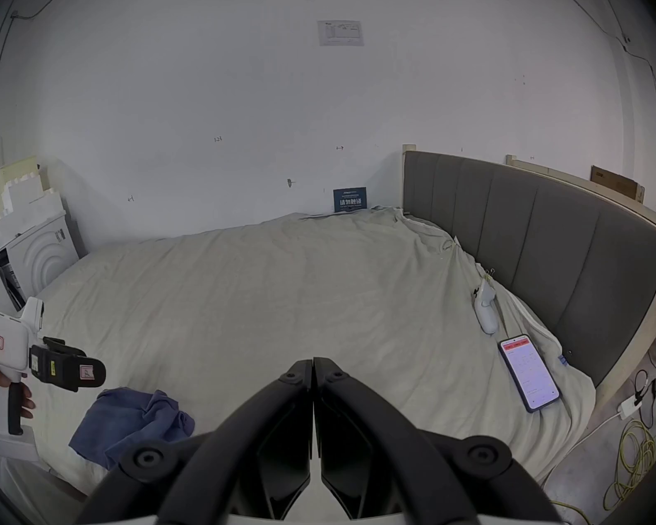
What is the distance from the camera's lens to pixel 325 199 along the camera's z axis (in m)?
1.21

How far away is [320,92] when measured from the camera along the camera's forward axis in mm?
950

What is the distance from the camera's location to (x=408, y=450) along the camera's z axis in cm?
4.6

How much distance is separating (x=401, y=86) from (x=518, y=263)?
1.06 meters

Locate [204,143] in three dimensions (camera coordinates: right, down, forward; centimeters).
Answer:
(-62.1, -60.0, 98.3)

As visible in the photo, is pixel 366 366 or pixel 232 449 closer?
pixel 232 449

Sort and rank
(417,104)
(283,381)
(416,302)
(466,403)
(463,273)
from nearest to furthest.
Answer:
1. (283,381)
2. (466,403)
3. (416,302)
4. (463,273)
5. (417,104)

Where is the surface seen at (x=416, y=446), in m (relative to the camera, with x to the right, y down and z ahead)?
(0.024, 0.048, 0.047)

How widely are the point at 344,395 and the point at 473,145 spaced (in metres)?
1.56

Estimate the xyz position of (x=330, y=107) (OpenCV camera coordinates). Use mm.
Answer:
(19, -758, 990)

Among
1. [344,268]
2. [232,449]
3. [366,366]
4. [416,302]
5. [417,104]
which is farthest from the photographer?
[417,104]

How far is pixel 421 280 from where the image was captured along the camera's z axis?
1.873ft

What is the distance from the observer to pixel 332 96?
96.5cm

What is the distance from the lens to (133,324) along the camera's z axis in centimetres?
47.4

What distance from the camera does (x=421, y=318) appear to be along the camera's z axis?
0.46 metres

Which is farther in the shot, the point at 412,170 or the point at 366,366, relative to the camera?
the point at 412,170

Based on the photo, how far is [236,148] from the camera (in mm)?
1024

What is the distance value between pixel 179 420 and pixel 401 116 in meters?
1.42

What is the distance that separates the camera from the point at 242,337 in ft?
1.51

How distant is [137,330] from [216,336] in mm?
244

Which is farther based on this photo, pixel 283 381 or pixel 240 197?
pixel 240 197

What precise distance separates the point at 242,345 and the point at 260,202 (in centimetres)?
89.2

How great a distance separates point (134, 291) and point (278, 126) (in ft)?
3.12
